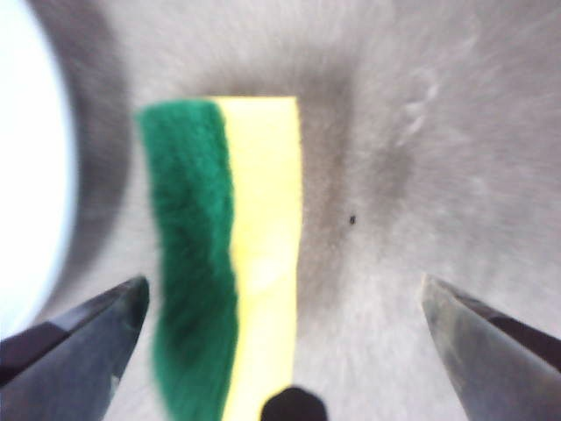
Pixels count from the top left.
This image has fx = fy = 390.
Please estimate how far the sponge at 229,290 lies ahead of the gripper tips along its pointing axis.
0.8 cm
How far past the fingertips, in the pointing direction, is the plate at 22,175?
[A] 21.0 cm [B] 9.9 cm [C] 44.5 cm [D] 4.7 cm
D
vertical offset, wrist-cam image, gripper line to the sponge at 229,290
down: 0.7 cm
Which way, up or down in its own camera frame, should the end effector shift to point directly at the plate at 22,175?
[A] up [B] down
A
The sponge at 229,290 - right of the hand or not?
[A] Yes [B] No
B
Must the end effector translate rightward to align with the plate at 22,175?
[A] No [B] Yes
A
